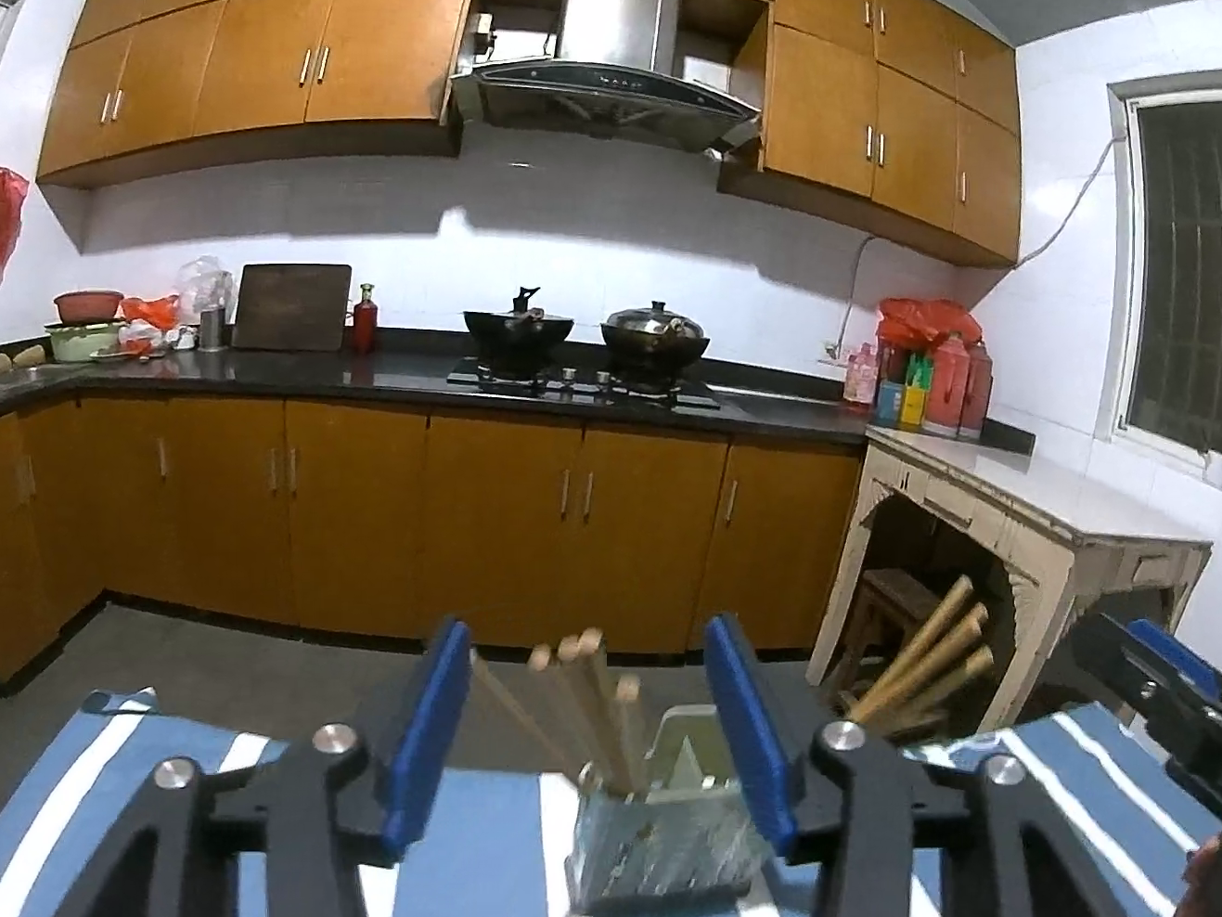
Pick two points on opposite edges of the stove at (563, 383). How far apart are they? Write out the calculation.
True size ≈ 78.4 cm
Edge pixels: (449, 373), (718, 398)
Size in the image = √((718 - 449)² + (398 - 373)²) = 270 px
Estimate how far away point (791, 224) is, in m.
1.808
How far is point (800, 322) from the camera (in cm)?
191.9
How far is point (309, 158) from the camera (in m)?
1.551
